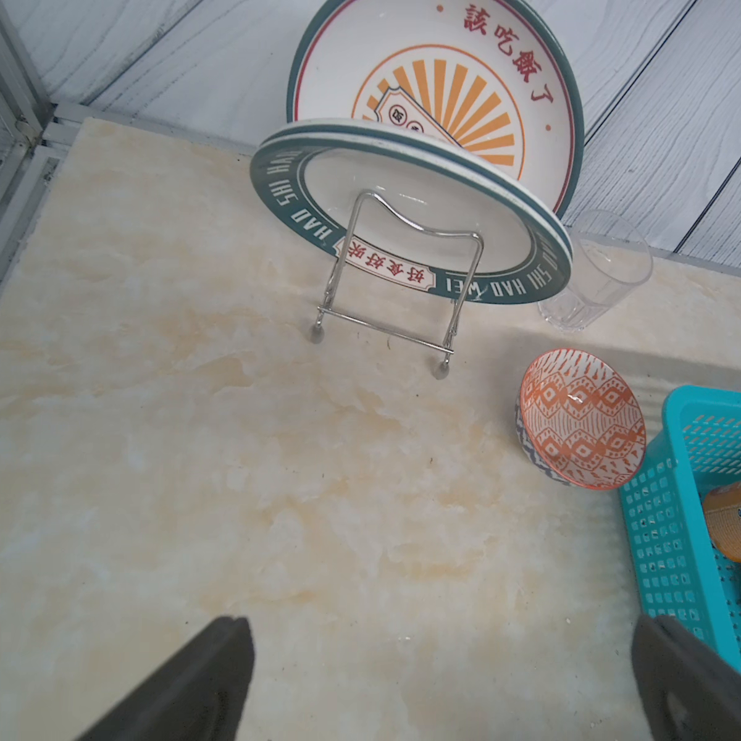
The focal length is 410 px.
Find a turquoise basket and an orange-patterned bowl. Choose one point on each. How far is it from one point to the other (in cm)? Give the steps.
Turquoise basket: pixel (731, 436), depth ≈ 35.3 cm
Orange-patterned bowl: pixel (578, 415), depth ≈ 38.2 cm
Difference across the image ≈ 12.0 cm
Depth difference = 38.2 - 35.3 = 2.9 cm
Total distance = √(difference across the image² + depth difference²) = √(12.0² + 2.9²) = 12.3 cm
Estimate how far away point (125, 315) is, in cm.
31.2
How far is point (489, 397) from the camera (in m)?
0.378
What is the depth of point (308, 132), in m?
0.183
